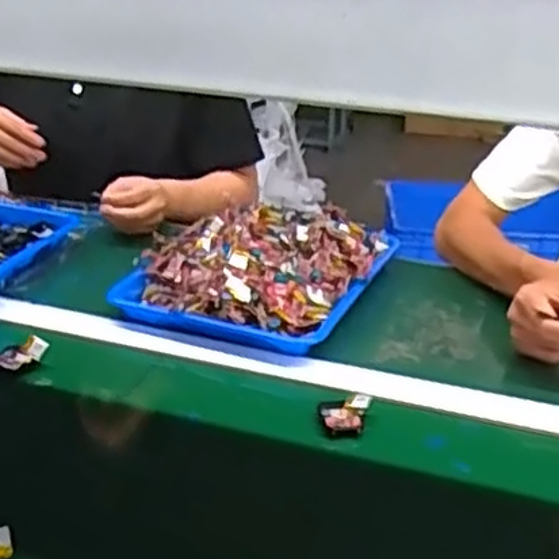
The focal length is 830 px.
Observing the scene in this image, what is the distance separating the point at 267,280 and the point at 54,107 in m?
0.53

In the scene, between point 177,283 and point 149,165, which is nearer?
point 177,283

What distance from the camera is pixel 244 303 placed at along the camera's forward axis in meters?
0.83

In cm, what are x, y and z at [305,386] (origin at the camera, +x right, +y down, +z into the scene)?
(2.5, 10.4, 80.2)

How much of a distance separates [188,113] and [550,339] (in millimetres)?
617

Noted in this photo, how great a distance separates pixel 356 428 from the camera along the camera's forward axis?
0.71 metres

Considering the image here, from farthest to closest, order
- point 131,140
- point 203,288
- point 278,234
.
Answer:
point 131,140 → point 278,234 → point 203,288

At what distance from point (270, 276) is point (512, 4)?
0.64 metres

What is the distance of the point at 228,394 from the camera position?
2.574 ft

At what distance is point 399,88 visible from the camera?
0.26m

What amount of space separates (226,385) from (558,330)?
31.3 cm

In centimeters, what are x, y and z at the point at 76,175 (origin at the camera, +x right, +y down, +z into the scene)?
(-30.1, -15.4, 124.4)

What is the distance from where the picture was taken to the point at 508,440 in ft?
2.34

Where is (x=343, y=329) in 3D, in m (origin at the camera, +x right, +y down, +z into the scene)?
(0.064, 0.051, 0.837)

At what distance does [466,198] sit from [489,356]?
0.859 feet

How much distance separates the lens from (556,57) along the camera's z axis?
244 millimetres

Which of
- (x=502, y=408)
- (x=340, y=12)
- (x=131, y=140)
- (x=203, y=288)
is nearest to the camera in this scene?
(x=340, y=12)

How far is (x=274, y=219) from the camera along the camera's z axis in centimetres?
98.5

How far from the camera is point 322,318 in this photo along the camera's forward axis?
0.83 meters

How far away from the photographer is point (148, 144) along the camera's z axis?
1.19 meters

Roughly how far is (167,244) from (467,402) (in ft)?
1.22

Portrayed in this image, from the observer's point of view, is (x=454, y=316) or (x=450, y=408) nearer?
(x=450, y=408)

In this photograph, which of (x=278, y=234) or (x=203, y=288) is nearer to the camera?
(x=203, y=288)
